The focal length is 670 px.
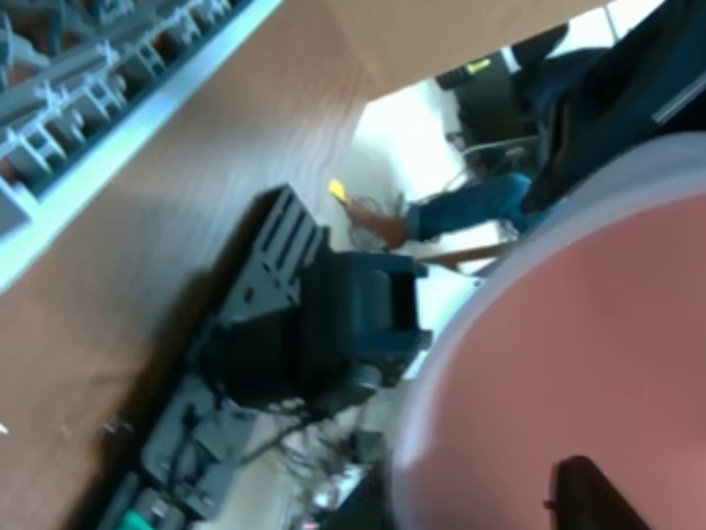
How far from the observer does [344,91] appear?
0.838 metres

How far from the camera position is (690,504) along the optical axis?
0.115 m

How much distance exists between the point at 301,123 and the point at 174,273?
27.8 cm

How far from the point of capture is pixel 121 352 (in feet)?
1.461

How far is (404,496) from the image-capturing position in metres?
0.078

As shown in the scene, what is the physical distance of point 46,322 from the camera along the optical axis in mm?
408

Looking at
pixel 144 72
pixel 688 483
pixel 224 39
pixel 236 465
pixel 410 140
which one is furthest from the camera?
pixel 410 140

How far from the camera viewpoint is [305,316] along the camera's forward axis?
0.410 metres

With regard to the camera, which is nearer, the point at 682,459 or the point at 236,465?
the point at 682,459

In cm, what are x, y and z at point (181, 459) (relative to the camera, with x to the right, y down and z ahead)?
(-10.0, 11.7, 42.6)

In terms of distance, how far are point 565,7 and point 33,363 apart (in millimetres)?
709

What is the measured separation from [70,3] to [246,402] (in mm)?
283

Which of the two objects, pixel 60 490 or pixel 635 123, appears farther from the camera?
pixel 60 490

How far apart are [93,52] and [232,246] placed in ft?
0.734

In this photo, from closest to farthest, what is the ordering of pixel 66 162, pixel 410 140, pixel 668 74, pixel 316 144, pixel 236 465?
1. pixel 668 74
2. pixel 66 162
3. pixel 236 465
4. pixel 316 144
5. pixel 410 140

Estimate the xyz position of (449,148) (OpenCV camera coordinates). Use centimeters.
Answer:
(52.0, -62.4, 352.5)

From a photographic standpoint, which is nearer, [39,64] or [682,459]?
[682,459]

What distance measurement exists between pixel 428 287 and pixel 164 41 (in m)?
0.296

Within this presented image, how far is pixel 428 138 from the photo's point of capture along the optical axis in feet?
11.003

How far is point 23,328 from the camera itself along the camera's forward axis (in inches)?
15.54

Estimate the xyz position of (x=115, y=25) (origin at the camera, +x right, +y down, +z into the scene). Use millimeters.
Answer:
(-159, -164, 488)

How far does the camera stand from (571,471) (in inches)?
3.25

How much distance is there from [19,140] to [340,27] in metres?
0.564
